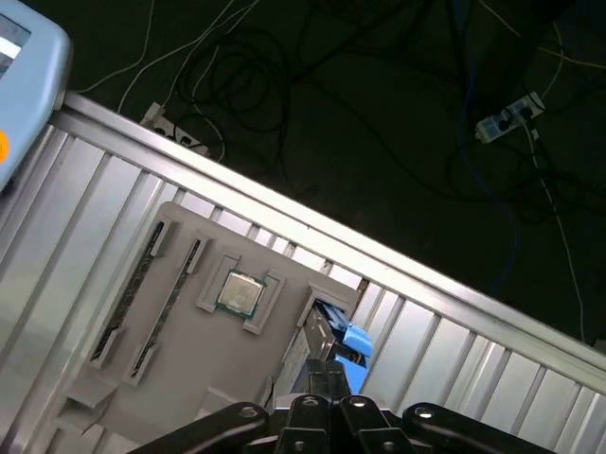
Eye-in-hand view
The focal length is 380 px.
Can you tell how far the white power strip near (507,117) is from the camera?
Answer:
About 1.207 meters
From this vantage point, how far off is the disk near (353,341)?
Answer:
About 0.200 meters
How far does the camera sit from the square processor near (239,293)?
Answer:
About 0.342 meters
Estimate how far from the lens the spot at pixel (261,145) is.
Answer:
About 1.197 meters
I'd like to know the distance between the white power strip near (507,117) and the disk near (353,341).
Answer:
About 1.268 meters
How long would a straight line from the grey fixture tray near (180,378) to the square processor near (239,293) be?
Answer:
About 0.101 meters
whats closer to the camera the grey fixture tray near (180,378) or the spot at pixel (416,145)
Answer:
The grey fixture tray near (180,378)
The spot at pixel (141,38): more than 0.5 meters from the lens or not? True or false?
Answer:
True
